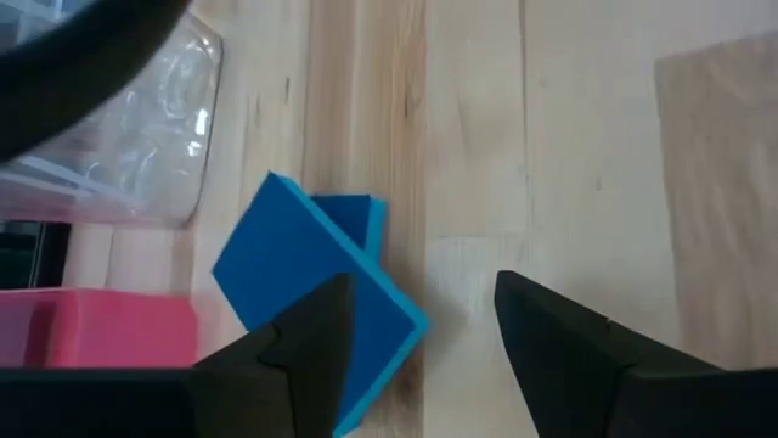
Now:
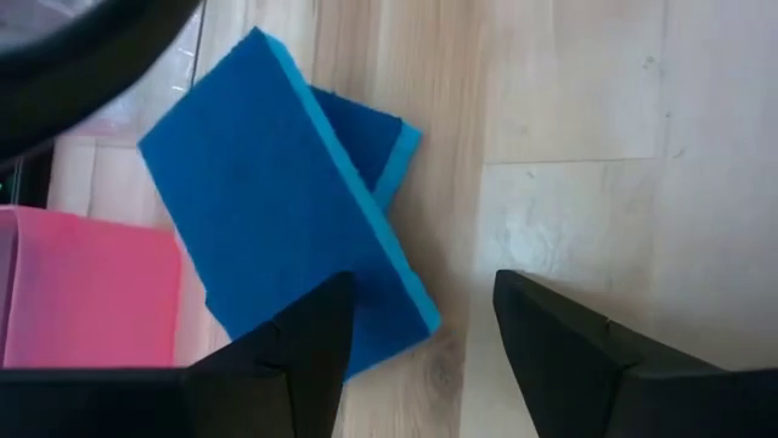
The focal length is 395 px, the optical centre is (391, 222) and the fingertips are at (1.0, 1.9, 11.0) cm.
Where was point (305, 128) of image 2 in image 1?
[314, 225]
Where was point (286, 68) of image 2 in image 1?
[298, 195]
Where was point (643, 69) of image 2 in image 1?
[516, 173]
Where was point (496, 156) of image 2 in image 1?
[434, 231]
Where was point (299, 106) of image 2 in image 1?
[309, 214]
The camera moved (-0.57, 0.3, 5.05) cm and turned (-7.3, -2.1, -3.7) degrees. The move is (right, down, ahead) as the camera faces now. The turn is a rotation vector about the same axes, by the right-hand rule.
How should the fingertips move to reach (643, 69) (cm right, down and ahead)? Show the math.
In image 1: (516, 173)
Lens distortion: small
Corrected for the turn = (516, 173) rotated by (7.3, 2.1, 3.7) degrees = (540, 129)
Parallax in x = 540 - 643 = -103 px
Pixels from centre = 540 - 391 = 149 px
Depth = (focal length * move right - pixels from centre * move ahead) / parallax = (395 * (-0.57) - 149 * 5.05) / (-103) = (-225.15 - 752.45) / (-103) = -977.6 / (-103) = 9.5 cm
Right of the camera = (x - centre x) * depth / focal length = (643 - 391) * 9.5 / 395 = 6.1 cm
Down from the camera = (y - centre y) * depth / focal length = (69 - 222) * 9.5 / 395 = -3.7 cm
From the fingertips = (right, down, depth) - fingertips = (6.1, -3.7, 9.5) - (1.0, 1.9, 11.0) = (5.1, -5.6, -1.5) cm
Is that point where the fingertips would close? no
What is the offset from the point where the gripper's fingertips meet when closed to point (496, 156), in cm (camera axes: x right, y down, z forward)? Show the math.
In image 1: (434, 231)
Lens distortion: small
Corrected for the turn = (434, 231) rotated by (7.3, 2.1, 3.7) degrees = (450, 184)
Parallax in x = 450 - 496 = -46 px
Pixels from centre = 450 - 391 = 59 px
Depth = (focal length * move right - pixels from centre * move ahead) / parallax = (395 * (-0.57) - 59 * 5.05) / (-46) = (-225.15 - 297.95) / (-46) = -523.1 / (-46) = 11.4 cm
Right of the camera = (x - centre x) * depth / focal length = (496 - 391) * 11.4 / 395 = 3.0 cm
Down from the camera = (y - centre y) * depth / focal length = (156 - 222) * 11.4 / 395 = -1.9 cm
From the fingertips = (right, down, depth) - fingertips = (3.0, -1.9, 11.4) - (1.0, 1.9, 11.0) = (2.0, -3.8, 0.4) cm
Is that point where the fingertips would close? no
